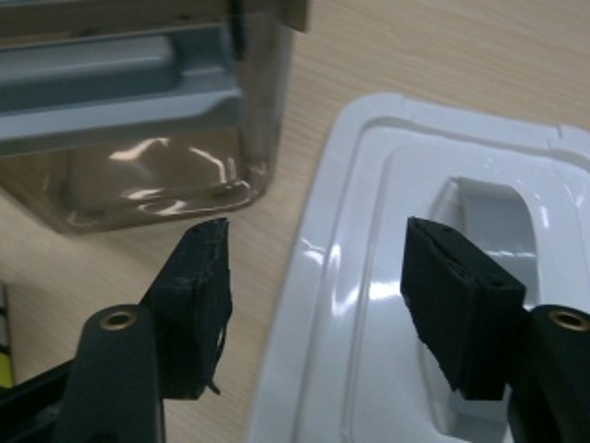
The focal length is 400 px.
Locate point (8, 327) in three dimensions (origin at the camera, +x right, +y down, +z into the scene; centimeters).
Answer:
(-12.7, 4.7, 17.2)

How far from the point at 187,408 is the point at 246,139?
4.48 inches

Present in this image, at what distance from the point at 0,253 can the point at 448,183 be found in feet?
0.778

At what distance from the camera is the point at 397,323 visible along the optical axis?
0.605 feet

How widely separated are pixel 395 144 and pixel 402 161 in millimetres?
12

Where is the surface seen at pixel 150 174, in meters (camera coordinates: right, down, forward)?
(-0.065, -0.021, 0.177)

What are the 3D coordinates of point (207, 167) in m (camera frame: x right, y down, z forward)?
(-0.040, -0.025, 0.182)

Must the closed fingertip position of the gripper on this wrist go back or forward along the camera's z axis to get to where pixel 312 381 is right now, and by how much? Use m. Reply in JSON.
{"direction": "forward", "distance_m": 0.057}

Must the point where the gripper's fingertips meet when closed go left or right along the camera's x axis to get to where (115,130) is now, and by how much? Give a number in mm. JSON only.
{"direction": "left", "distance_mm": 53}

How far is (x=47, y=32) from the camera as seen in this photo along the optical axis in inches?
3.93

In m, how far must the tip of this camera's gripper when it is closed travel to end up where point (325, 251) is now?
0.090

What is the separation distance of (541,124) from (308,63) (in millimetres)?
155

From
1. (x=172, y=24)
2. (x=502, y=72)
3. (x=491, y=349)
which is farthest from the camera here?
(x=502, y=72)

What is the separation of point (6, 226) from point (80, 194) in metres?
0.059

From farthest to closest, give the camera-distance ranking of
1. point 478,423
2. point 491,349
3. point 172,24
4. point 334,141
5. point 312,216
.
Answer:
point 334,141
point 312,216
point 478,423
point 172,24
point 491,349

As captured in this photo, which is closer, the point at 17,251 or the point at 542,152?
the point at 17,251

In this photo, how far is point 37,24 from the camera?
0.319ft

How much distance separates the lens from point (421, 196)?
22.2 cm

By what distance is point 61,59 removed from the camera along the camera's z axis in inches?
4.03

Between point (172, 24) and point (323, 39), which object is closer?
point (172, 24)

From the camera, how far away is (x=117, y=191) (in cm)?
18.2

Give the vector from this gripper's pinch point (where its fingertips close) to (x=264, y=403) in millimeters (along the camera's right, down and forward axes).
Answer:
(-18, 68, 51)

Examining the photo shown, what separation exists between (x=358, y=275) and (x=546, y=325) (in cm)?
13.1

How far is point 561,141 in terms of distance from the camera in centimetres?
24.4

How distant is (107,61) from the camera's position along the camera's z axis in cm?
10.3

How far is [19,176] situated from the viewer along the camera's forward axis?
0.155 m
